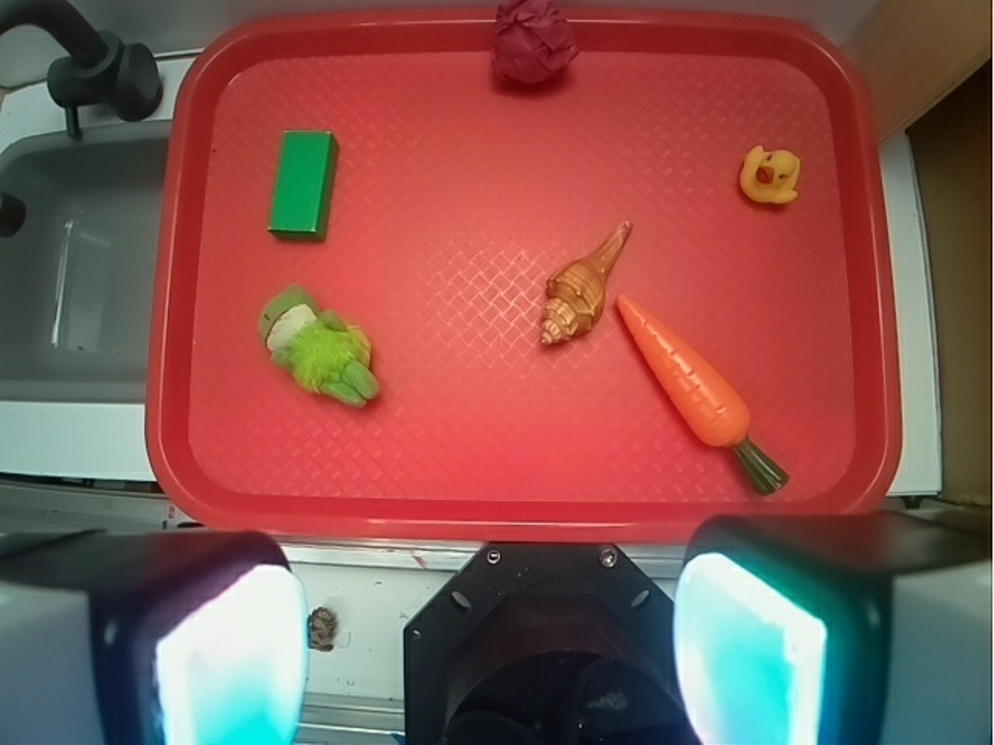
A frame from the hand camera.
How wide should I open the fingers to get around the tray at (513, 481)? About 0.250 m.
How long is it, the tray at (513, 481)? About 0.403 m.
